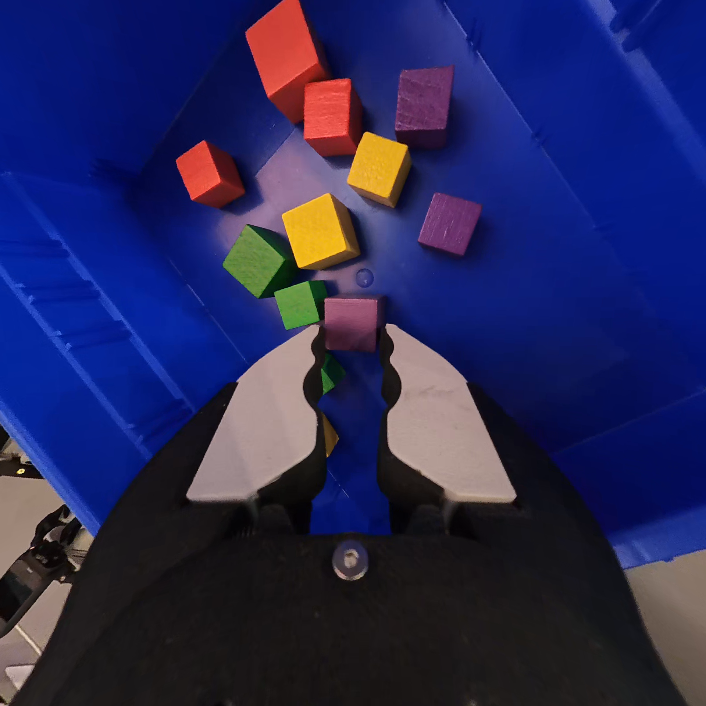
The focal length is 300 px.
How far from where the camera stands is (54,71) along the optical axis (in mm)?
119

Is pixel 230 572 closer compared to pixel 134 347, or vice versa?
pixel 230 572

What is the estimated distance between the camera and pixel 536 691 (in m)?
0.037

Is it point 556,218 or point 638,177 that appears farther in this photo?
point 556,218

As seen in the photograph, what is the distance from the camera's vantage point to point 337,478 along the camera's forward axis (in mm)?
191

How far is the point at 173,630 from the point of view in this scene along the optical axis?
0.041 metres

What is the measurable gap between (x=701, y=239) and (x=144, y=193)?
0.832 ft

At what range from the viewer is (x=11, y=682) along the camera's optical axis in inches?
30.77

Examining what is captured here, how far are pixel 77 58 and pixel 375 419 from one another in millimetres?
208

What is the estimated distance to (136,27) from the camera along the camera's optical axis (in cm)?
12.2

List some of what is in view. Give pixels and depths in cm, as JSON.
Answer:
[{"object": "purple cube", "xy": [352, 323], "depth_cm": 13.6}, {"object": "blue box", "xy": [573, 191], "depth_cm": 12.3}]

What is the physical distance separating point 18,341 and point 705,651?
1.158ft

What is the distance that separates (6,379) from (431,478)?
14.1 cm

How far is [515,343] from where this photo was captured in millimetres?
144

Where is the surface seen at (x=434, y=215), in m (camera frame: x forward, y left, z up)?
(0.121, -0.033, 0.056)

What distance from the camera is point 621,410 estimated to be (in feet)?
0.455

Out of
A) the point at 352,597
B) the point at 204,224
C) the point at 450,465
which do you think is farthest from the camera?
the point at 204,224

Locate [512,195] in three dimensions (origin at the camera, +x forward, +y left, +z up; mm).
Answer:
(130, -70, 69)
